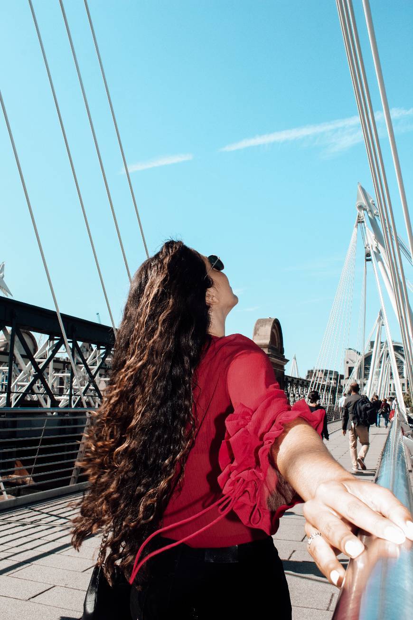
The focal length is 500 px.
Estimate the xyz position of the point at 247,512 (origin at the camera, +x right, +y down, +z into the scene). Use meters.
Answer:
(0.09, 0.42, 1.05)

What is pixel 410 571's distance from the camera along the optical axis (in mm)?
530

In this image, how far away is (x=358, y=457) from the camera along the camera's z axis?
930cm

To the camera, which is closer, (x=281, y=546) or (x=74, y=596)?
(x=74, y=596)

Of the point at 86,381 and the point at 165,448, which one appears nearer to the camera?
the point at 165,448

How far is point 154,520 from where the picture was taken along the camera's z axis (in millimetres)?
1288

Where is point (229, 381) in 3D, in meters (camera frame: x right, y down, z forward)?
(0.05, 0.17, 1.19)

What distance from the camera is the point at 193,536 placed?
1.15 meters

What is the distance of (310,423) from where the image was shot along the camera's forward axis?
3.24ft

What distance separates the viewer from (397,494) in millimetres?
917

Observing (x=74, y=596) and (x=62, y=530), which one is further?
(x=62, y=530)

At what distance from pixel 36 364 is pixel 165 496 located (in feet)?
36.3

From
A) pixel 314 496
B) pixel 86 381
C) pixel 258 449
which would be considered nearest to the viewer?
pixel 314 496

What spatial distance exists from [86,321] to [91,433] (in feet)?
42.7

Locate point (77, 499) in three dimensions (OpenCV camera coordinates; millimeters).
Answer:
(-1642, 2404, 6387)

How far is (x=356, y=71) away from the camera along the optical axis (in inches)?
198

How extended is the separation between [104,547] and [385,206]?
536cm

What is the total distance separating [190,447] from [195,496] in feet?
0.42

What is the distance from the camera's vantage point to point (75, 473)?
24.7ft

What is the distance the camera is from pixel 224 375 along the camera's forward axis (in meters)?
1.30

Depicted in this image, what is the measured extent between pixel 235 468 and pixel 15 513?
18.1 ft

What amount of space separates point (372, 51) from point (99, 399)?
1358 cm

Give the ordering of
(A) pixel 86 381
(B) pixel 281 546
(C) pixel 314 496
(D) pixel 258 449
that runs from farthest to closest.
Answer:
(A) pixel 86 381 > (B) pixel 281 546 > (D) pixel 258 449 > (C) pixel 314 496
